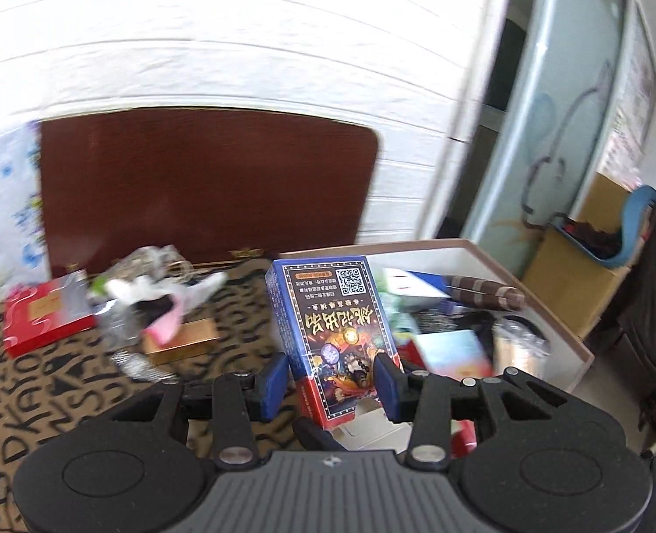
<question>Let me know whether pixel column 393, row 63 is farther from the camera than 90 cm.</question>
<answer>No</answer>
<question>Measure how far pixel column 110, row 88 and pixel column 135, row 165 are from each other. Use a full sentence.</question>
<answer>The straight-line distance between pixel column 110, row 88 and pixel column 135, row 165 is 11.3 cm.</answer>
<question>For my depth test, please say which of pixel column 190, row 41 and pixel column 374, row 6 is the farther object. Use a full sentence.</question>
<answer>Of pixel column 190, row 41 and pixel column 374, row 6, the one farther from the camera is pixel column 374, row 6.</answer>
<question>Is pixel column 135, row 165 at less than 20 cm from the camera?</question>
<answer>No</answer>
